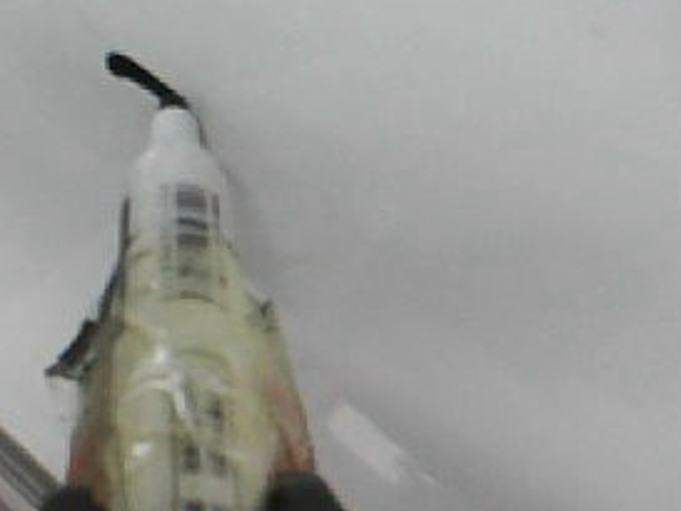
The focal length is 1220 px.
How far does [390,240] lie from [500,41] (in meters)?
0.03

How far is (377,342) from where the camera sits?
0.571 ft

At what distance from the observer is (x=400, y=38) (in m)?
0.15

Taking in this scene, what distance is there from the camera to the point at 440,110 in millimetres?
154

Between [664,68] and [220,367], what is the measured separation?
0.193ft

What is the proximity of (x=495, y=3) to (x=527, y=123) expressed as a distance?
0.049ft

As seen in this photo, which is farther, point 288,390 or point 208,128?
point 208,128

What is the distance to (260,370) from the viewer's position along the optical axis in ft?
0.41

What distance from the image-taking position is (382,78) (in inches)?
6.12

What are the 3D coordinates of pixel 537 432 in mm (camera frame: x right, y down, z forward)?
(26, 24, 168)

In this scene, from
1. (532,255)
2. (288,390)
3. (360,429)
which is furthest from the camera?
(360,429)

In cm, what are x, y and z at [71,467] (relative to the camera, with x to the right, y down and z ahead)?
(-2.7, 2.2, 12.2)

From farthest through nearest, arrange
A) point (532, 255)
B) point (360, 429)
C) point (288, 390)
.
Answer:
1. point (360, 429)
2. point (532, 255)
3. point (288, 390)

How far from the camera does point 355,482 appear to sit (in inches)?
7.38

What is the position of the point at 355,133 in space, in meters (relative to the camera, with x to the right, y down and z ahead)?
(0.002, -0.016, 0.161)

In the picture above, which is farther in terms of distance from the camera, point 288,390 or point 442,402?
point 442,402

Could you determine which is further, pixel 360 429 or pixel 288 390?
pixel 360 429

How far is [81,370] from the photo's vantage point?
0.13m

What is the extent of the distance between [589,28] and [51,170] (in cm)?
8.8

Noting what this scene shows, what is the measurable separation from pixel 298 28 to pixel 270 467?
6.5 cm

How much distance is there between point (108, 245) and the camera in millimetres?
190

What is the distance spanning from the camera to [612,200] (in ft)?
0.49
